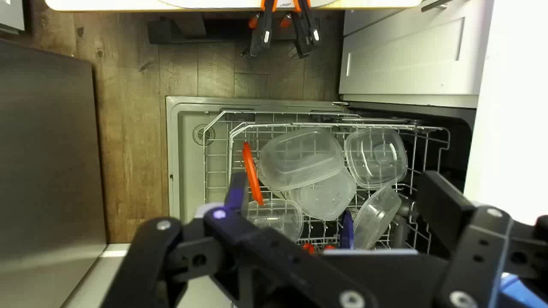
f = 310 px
Input: Compare the depth of pixel (x=389, y=45) and pixel (x=295, y=86). Which is farther?
Output: Pixel (x=295, y=86).
Input: Pixel (x=151, y=93) or pixel (x=412, y=51): which one is nearer the camera?
Output: Pixel (x=412, y=51).
Input: Which of pixel (x=129, y=225) or pixel (x=348, y=232) is the shorter distance from the camera?
Output: Pixel (x=348, y=232).
Input: What distance separates pixel (x=116, y=48) from the camera?
Output: 4.1 ft.
